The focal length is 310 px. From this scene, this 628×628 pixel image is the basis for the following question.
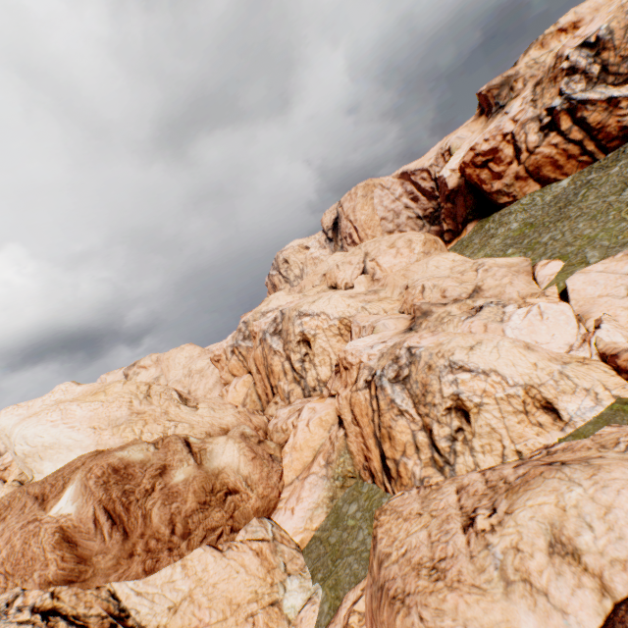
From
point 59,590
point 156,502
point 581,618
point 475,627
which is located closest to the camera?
point 581,618

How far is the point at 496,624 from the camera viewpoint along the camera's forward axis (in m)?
3.52

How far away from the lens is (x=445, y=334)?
22250 millimetres

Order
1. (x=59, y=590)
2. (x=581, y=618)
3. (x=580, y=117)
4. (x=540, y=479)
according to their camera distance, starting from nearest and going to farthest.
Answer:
(x=581, y=618)
(x=540, y=479)
(x=59, y=590)
(x=580, y=117)

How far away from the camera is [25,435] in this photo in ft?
88.2

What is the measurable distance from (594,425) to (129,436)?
110ft

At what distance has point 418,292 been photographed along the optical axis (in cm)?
3603

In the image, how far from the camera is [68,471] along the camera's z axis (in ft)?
65.8

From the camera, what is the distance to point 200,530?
67.4 feet

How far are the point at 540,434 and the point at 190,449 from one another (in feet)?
75.7

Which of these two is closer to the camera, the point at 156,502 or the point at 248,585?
the point at 248,585

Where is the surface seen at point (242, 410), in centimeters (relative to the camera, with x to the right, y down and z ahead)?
(-842, 1144, 3716)

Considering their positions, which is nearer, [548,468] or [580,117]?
[548,468]

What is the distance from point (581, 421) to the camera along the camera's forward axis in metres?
16.5

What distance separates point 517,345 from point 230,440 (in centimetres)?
2260

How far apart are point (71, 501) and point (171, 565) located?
691 centimetres

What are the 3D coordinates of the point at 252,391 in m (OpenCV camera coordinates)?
(-10.26, 12.89, 52.53)

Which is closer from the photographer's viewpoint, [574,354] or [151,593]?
[151,593]

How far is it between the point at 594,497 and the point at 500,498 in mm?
1194

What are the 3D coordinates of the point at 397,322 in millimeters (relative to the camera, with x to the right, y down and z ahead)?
(9443, 939, 35344)

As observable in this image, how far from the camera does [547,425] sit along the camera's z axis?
1753 centimetres

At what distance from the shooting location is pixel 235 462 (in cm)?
2512

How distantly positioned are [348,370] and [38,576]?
21.9 meters
